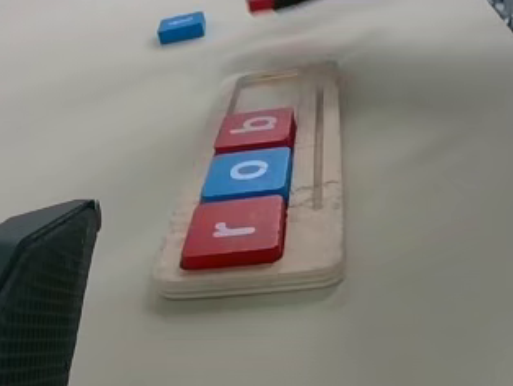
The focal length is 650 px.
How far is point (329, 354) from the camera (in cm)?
17.5
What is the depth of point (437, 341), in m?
0.170
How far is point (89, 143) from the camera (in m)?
0.324
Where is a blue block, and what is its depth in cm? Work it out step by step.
Position in the image: (250, 174)
Edges: (207, 175), (289, 174)
Apparent size = √((289 - 207)² + (175 - 174)²) = 82 px
Actual size ≈ 3.2 cm
Distance = focal length × actual size / apparent size = 650 × 3.2 / 82 = 25.4 cm
